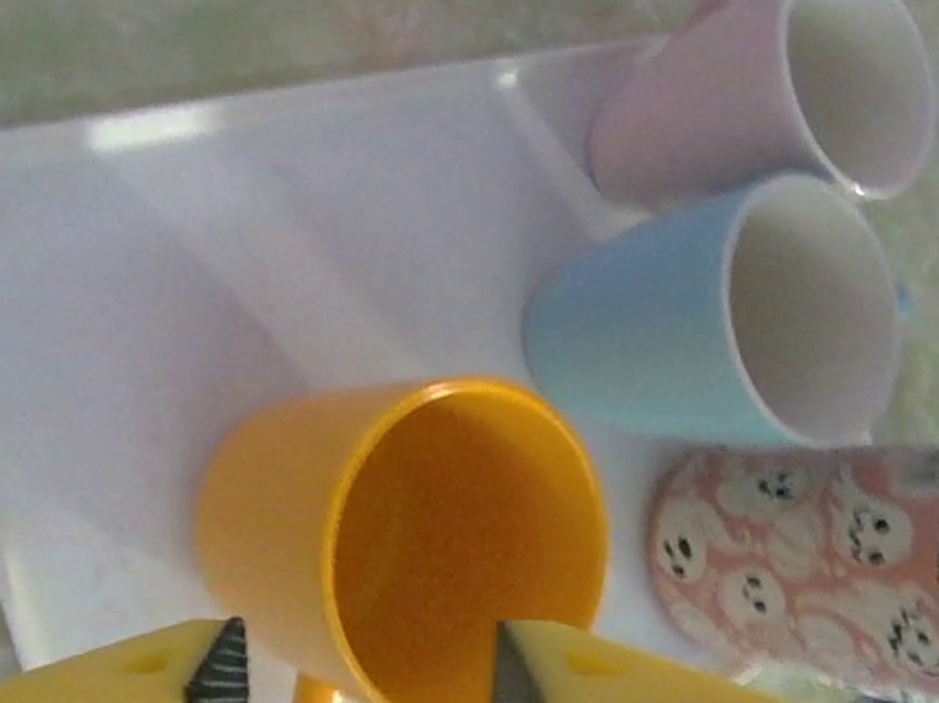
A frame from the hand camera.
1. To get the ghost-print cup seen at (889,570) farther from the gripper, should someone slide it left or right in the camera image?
Right
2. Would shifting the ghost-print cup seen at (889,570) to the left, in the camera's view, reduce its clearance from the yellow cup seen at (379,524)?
Yes
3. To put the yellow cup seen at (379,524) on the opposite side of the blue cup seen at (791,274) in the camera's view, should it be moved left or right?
Right
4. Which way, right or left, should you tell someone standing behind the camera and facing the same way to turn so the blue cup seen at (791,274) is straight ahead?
Right
